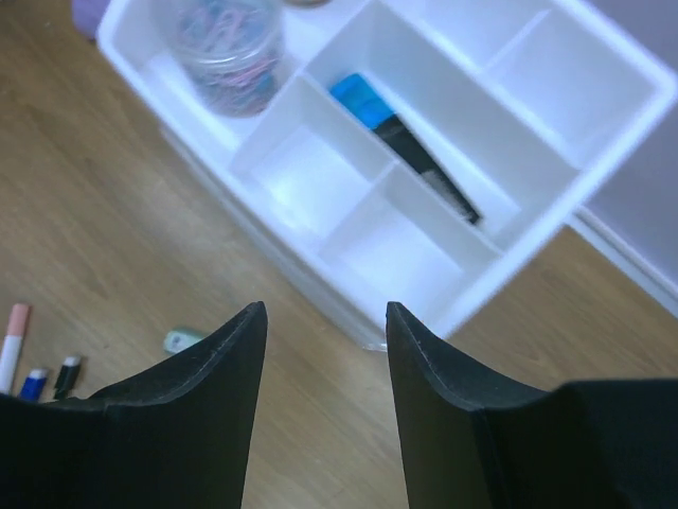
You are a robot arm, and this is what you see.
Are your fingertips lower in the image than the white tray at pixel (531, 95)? yep
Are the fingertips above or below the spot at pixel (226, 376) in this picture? above
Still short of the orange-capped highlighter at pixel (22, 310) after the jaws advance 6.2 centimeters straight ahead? yep
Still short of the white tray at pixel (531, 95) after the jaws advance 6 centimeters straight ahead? yep
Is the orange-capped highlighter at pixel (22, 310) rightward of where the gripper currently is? nope
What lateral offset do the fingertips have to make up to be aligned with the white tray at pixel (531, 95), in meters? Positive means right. 0.11
